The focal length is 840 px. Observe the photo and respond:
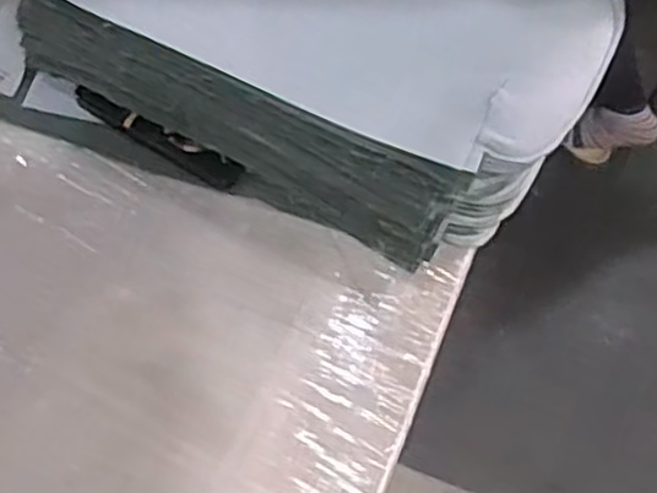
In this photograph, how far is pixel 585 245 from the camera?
1650 millimetres

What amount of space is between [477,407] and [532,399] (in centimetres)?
9.5

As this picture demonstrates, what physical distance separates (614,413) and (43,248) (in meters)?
1.068

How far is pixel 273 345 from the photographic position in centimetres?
62.0

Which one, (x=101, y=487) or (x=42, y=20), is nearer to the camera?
(x=101, y=487)

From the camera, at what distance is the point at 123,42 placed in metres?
0.635

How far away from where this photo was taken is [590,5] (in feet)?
2.125

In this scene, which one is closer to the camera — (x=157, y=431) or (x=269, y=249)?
(x=157, y=431)

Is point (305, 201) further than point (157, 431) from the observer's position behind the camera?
Yes

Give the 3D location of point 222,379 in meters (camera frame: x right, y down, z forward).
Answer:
(-0.077, 0.095, 0.606)

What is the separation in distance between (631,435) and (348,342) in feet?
3.060

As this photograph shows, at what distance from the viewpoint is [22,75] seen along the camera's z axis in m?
0.704

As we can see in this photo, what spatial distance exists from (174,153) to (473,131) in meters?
0.246

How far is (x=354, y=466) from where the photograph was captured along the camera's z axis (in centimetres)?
60.9

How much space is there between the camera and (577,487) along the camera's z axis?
4.524 ft

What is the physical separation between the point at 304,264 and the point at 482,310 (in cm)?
75.5

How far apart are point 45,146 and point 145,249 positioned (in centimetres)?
13.8

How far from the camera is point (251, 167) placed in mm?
657

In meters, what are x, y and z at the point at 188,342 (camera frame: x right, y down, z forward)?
(-0.104, 0.071, 0.619)

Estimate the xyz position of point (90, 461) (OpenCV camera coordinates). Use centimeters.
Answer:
(-16.2, 14.5, 57.1)

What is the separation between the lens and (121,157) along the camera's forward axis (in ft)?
2.266
